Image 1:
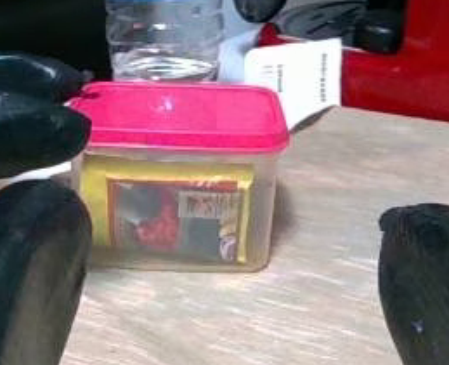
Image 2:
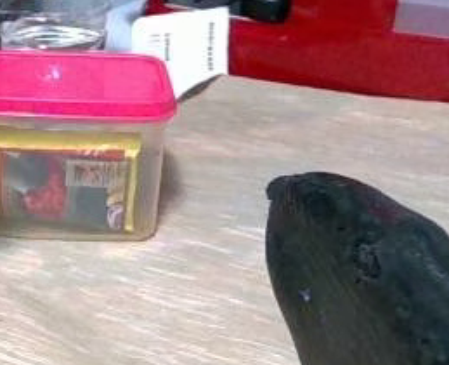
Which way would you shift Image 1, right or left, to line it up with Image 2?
left

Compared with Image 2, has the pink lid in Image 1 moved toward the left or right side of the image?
right

